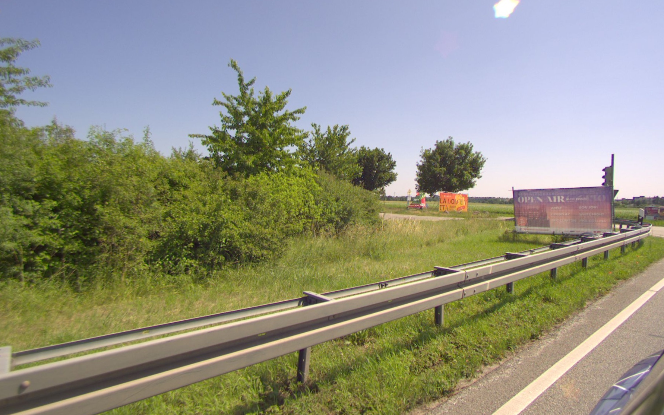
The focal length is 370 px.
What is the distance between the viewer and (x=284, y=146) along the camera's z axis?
14.3 meters

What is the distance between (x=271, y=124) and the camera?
13442 mm

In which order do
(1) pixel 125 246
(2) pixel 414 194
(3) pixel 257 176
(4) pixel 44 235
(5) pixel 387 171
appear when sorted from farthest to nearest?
1. (5) pixel 387 171
2. (2) pixel 414 194
3. (3) pixel 257 176
4. (1) pixel 125 246
5. (4) pixel 44 235

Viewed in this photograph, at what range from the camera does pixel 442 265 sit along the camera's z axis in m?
9.10

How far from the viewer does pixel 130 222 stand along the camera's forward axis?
274 inches

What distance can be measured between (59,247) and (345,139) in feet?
59.7

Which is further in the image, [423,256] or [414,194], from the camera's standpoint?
[414,194]

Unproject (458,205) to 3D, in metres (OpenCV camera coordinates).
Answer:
(17.21, -0.24, 50.65)

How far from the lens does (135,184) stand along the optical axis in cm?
680

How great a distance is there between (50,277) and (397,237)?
960cm

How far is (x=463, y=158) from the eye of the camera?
188 feet

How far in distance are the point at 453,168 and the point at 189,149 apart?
166 feet

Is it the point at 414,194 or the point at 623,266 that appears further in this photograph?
the point at 414,194

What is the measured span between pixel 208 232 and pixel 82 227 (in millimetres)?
2300

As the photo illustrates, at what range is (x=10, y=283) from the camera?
563cm

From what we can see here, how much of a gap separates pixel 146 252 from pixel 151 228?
0.49m

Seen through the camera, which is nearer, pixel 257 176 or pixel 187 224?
pixel 187 224

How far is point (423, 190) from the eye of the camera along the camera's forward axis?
193 ft

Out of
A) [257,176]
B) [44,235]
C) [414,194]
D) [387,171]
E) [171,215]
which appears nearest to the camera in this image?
[44,235]

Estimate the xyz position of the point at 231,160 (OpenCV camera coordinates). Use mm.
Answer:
(-3344, -1506, 12313)

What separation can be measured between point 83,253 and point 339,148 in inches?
685

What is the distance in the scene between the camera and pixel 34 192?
19.6 feet

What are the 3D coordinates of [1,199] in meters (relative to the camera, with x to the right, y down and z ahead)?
(-5.02, -0.12, 5.57)
